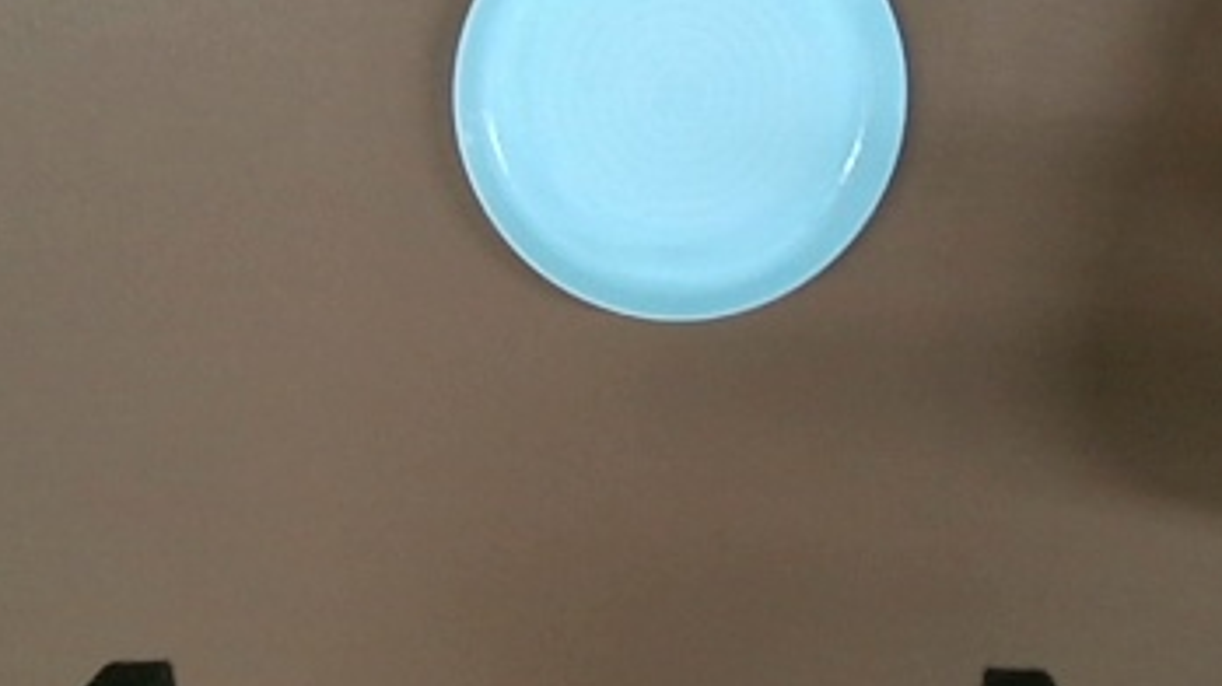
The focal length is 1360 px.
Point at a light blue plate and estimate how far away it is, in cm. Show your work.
Position in the image: (677, 57)
Edge pixels: (456, 94), (905, 94)
Size in pixels = 905 - 456 = 449 px
Physical size ≈ 18.6 cm
Depth = focal length * physical size / size in pixels = 1360 * 18.6 / 449 = 56.3 cm
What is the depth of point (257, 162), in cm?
56.7
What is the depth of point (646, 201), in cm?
57.6
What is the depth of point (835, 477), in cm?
61.0
